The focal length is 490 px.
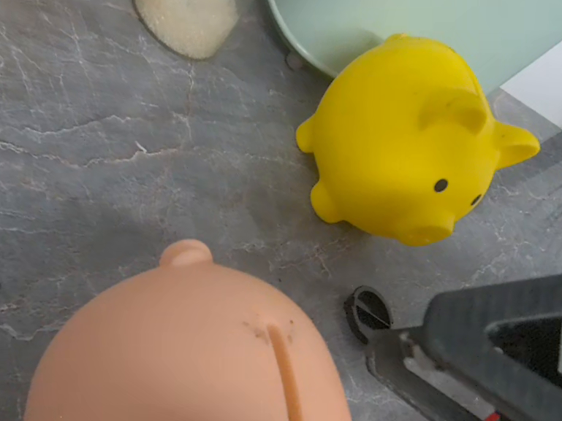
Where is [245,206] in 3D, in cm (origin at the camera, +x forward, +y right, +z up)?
(29.6, -2.3, 0.0)

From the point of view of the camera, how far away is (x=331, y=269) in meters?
0.321

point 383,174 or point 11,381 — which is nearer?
point 11,381

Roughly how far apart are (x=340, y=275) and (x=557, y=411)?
0.686ft

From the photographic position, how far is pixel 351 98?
31.4cm

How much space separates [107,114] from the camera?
0.260m

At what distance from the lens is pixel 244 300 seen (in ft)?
0.442

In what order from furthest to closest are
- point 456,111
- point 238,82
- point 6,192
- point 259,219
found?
point 238,82
point 259,219
point 456,111
point 6,192

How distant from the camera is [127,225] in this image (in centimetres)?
23.6

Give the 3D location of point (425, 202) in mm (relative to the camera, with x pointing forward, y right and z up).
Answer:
(292, 79, 2)

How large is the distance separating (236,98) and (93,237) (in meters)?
0.151

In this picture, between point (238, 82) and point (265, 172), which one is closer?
point (265, 172)

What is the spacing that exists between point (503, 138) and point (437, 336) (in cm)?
20.4

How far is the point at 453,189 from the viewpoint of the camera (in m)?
0.293

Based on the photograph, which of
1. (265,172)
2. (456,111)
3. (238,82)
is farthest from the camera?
(238,82)

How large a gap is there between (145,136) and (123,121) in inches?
0.52

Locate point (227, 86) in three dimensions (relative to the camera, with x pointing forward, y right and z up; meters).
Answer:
(0.337, -0.038, 0.074)

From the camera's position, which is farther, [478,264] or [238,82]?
[478,264]

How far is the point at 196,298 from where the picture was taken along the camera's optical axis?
0.429 ft

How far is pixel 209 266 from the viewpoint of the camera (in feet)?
0.487

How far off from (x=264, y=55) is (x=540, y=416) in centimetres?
31.1

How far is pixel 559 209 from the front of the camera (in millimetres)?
638

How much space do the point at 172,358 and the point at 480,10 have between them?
335 mm
